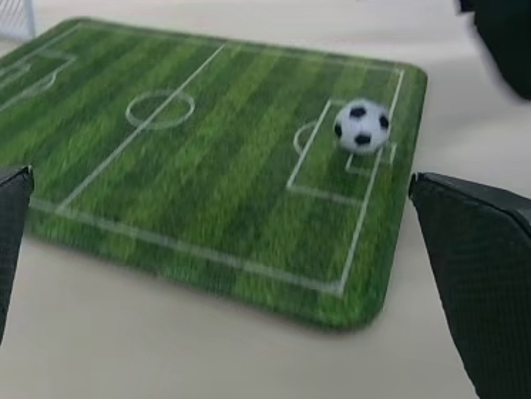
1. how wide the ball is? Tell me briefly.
About 2.2 centimetres, judging by the image.
